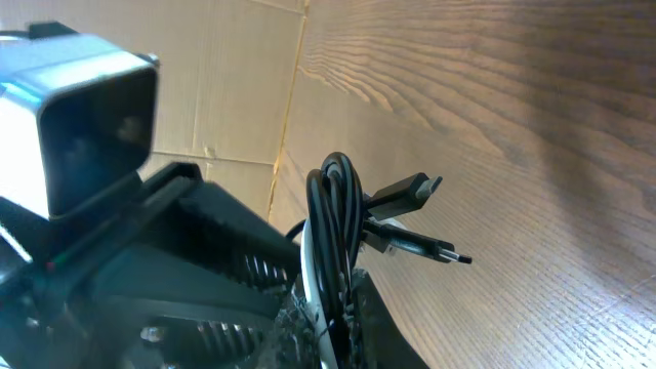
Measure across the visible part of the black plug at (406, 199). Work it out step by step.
Actual size ≈ 1.3 cm
Opposite edges: (399, 181), (411, 211)
Apparent size = √((411 - 399)² + (211 - 181)²) = 32 px
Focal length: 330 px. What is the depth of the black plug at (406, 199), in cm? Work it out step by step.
Distance from the camera = focal length × actual size / apparent size = 330 × 1.3 / 32 = 13.4 cm
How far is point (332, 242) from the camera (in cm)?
8.8
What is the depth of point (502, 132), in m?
0.224
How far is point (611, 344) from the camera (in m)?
0.155
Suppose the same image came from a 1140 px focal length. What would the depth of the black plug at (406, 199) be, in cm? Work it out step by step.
Distance from the camera = focal length × actual size / apparent size = 1140 × 1.3 / 32 = 46.3 cm
